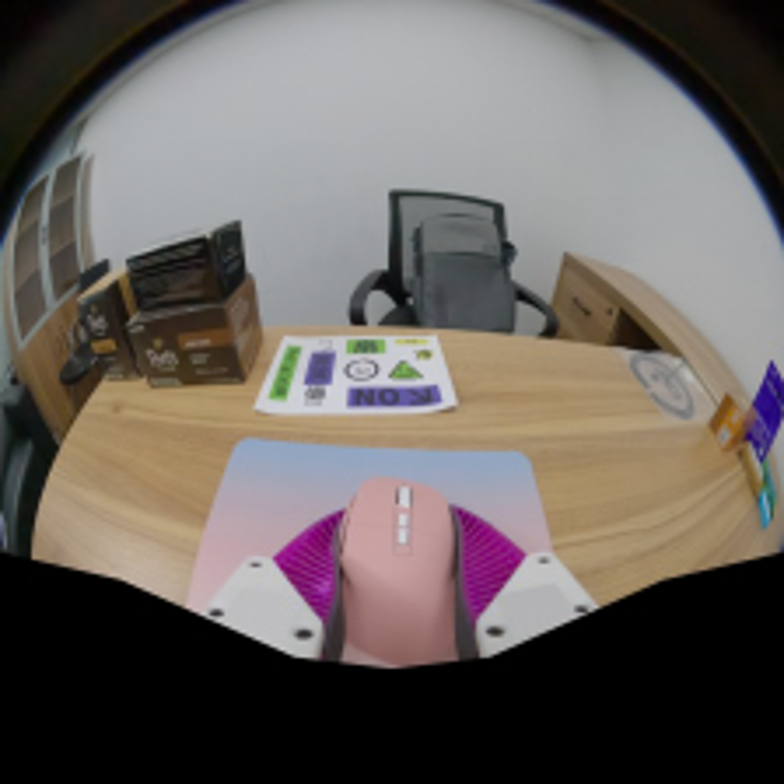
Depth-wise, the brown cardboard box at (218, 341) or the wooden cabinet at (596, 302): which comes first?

The brown cardboard box.

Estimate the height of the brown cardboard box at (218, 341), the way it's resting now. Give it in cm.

About 9.6 centimetres.

